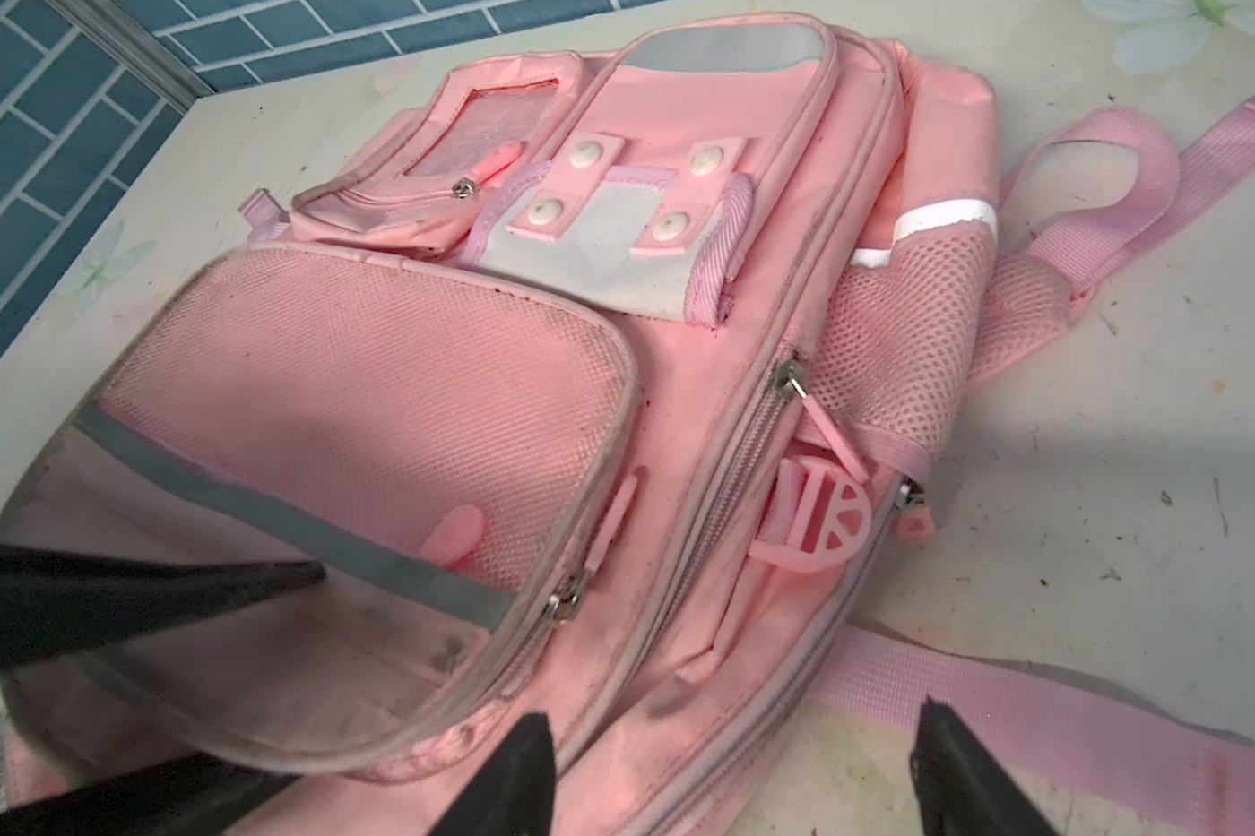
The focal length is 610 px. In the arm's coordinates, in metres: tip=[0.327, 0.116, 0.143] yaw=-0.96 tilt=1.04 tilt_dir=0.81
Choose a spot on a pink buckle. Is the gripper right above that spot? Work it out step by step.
Pink buckle: at (832, 515)
Going straight down, the gripper lands at: (847, 762)
Offset right in the picture ~ 0.011 m (measured parallel to the ground, though from here the point appears left of the landing spot)
Offset up in the picture ~ 0.053 m
Picture right, in the arm's axes = (cos(yaw), sin(yaw)) = (cos(-0.96), sin(-0.96)) = (0.574, -0.819)
Picture up, in the arm's axes = (-sin(yaw), cos(yaw)) = (0.819, 0.574)
Move = offset right * picture right + offset up * picture up = 0.011 * (0.574, -0.819) + 0.053 * (0.819, 0.574) = (0.050, 0.021) m
New position = tip + move = (0.327, 0.116) + (0.050, 0.021) = (0.377, 0.137) m
Distance to move = sqrt(0.050**2 + 0.021**2) = 0.054 m
Lined up (within 0.02 m)? 0.054 >= 0.02, so no
